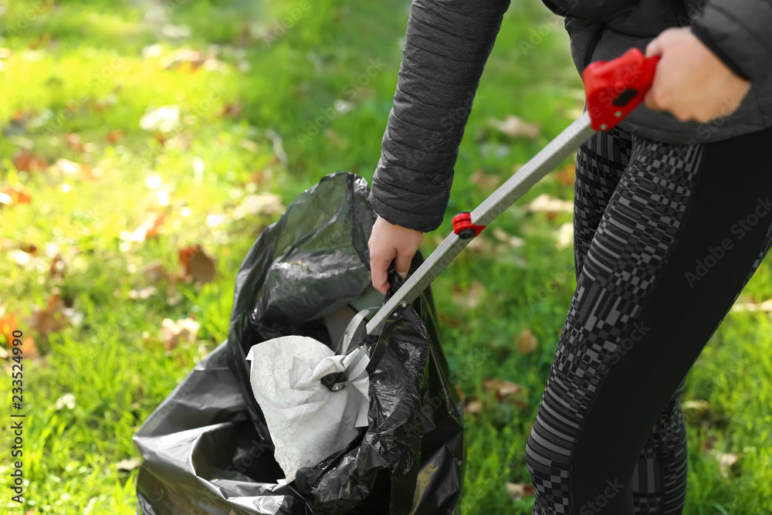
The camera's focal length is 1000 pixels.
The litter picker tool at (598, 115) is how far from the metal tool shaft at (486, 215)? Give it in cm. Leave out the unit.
26.3
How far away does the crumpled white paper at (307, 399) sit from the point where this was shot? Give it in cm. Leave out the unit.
175.1
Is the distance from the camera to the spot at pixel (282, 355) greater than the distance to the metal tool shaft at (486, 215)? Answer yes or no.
Yes.
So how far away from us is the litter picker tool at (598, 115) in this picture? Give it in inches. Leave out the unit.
50.4
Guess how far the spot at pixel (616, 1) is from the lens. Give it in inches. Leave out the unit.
51.5
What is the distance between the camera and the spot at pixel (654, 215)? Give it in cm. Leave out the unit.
133.2
